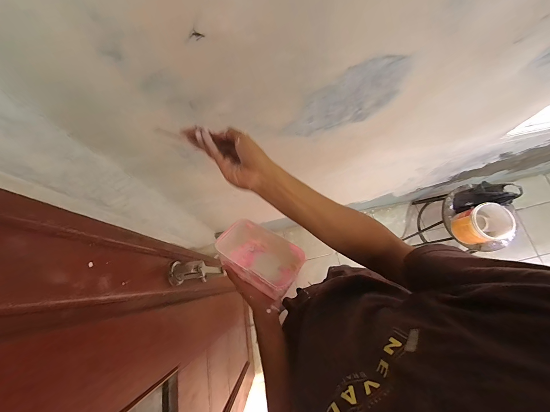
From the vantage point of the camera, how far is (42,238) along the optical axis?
0.248 m

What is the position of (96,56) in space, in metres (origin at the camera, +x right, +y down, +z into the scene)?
(-0.246, -0.206, 0.345)

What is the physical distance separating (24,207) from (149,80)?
0.258 m

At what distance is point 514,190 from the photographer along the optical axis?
97.0cm

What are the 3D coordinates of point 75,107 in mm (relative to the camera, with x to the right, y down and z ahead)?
(-328, -163, 414)

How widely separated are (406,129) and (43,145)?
1136 millimetres

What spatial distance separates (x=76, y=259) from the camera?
0.289m

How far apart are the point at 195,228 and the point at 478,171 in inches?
63.30

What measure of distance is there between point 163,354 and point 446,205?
1.310 metres

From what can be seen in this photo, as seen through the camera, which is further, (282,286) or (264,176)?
(282,286)

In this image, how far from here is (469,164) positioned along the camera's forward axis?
3.859 feet

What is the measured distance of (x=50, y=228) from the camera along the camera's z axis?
0.841 ft

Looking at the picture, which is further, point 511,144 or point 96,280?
point 511,144

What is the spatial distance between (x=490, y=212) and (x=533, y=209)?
1270 millimetres

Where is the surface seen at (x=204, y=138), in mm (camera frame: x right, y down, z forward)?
(-112, -106, 397)

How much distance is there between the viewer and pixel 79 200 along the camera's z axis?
46.0 cm

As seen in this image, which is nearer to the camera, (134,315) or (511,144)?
(134,315)

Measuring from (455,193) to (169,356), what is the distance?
134.1cm

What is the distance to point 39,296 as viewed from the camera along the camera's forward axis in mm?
247

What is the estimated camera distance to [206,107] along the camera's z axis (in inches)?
18.87

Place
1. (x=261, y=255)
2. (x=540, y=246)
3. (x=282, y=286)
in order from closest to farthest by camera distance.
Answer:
(x=282, y=286), (x=261, y=255), (x=540, y=246)

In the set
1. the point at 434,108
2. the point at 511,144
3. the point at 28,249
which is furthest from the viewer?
the point at 511,144

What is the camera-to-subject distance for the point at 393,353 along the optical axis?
27.1cm
